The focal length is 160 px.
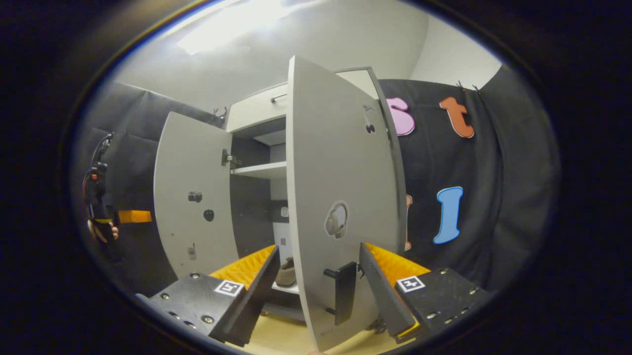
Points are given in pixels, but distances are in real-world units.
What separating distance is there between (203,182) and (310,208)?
1.253ft

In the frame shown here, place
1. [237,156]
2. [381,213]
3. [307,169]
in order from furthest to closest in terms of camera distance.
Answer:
[237,156], [381,213], [307,169]

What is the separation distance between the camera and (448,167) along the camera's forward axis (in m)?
0.488

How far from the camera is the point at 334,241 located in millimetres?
170

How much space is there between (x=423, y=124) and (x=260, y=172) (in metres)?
0.700

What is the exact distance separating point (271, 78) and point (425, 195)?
171.1 cm

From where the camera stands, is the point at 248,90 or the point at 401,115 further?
the point at 248,90

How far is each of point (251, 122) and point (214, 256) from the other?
48.1 centimetres

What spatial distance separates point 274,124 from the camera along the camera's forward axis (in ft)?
1.456

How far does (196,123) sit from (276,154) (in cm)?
42.3

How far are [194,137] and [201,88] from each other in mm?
1102

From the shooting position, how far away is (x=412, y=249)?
559 mm

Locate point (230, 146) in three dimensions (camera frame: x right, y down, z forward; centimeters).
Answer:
(-29.4, -13.5, 47.2)

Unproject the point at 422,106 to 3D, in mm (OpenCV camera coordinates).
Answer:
(493, -393, 542)

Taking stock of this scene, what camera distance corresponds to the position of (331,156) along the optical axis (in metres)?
0.181

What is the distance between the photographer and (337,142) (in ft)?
0.629

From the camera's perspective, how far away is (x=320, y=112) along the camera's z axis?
17.6 centimetres

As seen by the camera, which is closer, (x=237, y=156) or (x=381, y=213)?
(x=381, y=213)

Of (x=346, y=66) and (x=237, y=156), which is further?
(x=346, y=66)

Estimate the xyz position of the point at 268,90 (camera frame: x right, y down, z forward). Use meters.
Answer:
(-0.164, -0.346, 0.439)

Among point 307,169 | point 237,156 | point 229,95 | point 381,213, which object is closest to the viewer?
point 307,169

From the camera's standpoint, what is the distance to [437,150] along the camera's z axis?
51.1 cm

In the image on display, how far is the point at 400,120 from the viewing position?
0.582 meters
